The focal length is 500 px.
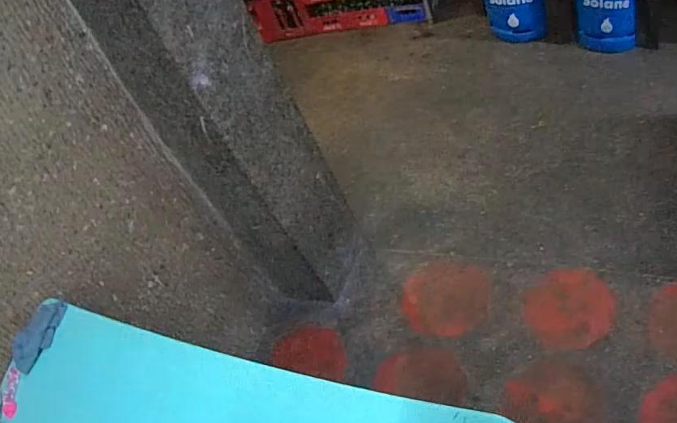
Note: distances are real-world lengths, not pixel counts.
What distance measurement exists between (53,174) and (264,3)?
2.633 metres

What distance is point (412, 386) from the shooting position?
119.5 centimetres

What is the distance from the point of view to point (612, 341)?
108.8cm

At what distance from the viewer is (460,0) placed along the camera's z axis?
2.551 metres

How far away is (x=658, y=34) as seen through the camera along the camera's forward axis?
1808 mm

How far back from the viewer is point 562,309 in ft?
3.891

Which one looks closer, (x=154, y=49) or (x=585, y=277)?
(x=154, y=49)

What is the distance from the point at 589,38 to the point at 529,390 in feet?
5.585

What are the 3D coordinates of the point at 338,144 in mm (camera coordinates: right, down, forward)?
(-3, -302, 2240)

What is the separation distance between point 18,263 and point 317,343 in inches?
33.84

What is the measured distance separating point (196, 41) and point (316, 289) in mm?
773

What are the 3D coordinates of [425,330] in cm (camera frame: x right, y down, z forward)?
(23.2, 32.3, 130.5)

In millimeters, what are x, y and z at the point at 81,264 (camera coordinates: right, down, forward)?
(-544, 94, 940)

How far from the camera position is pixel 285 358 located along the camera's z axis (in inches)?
56.04

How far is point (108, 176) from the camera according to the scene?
996 mm

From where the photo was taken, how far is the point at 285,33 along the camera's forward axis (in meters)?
3.269

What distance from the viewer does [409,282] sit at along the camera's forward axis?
1445 mm

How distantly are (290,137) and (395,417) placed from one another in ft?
2.916

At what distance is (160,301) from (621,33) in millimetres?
2136

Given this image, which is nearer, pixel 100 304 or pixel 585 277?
pixel 100 304
